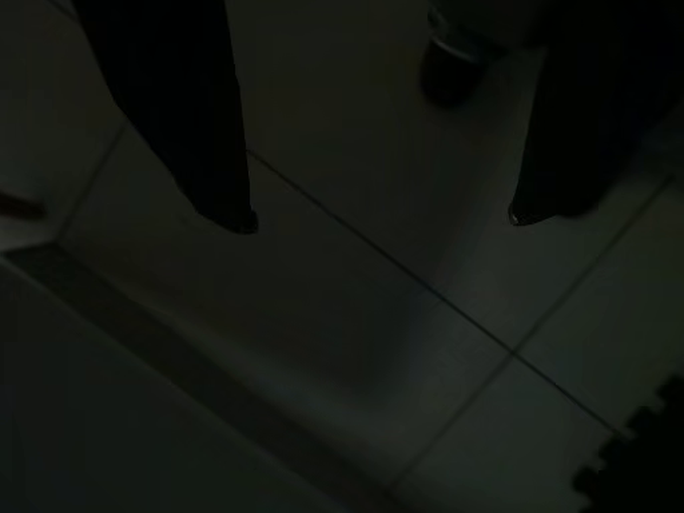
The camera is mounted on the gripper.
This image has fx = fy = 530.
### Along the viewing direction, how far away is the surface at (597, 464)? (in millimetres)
680 millimeters

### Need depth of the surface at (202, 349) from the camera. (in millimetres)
756 millimeters

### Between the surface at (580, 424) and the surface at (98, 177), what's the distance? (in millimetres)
743 millimeters

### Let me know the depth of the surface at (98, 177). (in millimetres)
757 millimeters

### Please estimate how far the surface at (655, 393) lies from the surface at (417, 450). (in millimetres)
315 millimeters

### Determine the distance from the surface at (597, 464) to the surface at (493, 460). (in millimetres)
133 millimeters

